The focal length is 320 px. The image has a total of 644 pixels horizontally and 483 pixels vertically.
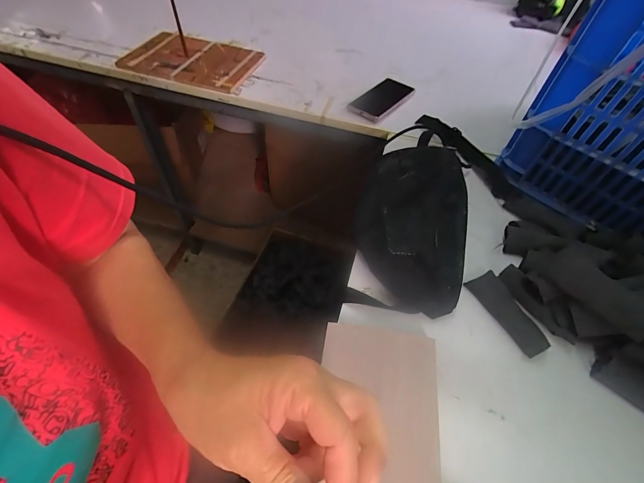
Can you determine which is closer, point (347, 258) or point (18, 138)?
point (18, 138)

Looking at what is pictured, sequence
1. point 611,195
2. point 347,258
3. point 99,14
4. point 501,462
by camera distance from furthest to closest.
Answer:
point 99,14 → point 347,258 → point 611,195 → point 501,462

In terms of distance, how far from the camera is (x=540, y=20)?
1.02 m

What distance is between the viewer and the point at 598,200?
1.503 feet

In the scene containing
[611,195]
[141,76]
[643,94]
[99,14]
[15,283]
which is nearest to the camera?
[15,283]

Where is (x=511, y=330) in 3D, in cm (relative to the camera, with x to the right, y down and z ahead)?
(22.5, 10.6, 38.1)

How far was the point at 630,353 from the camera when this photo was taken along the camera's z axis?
1.120 feet

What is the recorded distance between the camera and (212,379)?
6.43 inches

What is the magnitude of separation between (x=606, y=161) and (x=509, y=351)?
0.28 meters

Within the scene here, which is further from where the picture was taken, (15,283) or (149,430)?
(149,430)

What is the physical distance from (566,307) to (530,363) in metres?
0.08

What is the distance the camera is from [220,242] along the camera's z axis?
1.23 meters

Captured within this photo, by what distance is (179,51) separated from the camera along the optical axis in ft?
2.43

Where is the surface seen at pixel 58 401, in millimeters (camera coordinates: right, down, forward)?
(-153, 93, 187)

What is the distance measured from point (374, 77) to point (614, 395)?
2.837 feet

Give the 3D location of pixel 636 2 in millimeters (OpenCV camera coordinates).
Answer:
(334, -253, 340)

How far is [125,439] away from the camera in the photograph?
238 mm

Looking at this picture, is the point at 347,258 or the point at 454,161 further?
the point at 347,258

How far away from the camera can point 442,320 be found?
1.258 ft

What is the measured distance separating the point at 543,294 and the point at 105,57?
983mm

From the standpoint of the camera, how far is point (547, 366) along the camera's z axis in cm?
35.8

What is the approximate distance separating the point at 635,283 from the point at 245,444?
0.43m

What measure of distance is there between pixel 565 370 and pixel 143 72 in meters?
0.89
